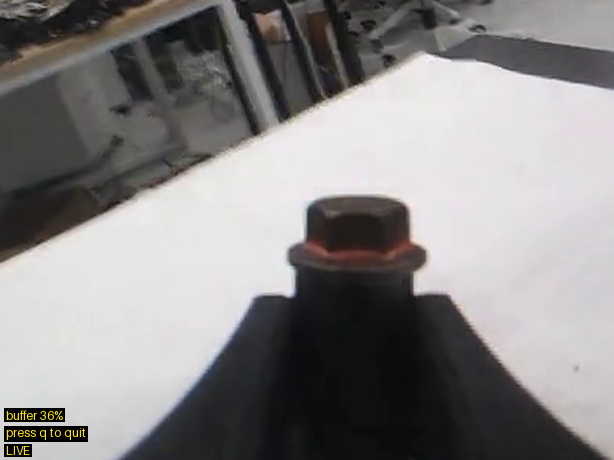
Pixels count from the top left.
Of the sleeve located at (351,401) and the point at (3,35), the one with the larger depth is the point at (3,35).
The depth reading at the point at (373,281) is 4.2 in.
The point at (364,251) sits 4.3 in from the camera.
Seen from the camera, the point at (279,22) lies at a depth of 99.5 in.
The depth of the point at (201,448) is 3.1 in.
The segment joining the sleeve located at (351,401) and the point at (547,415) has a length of 1.2 in.
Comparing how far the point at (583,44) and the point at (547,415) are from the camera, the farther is the point at (583,44).
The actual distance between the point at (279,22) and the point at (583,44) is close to 40.9 in.
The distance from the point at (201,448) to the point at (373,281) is 1.4 in.
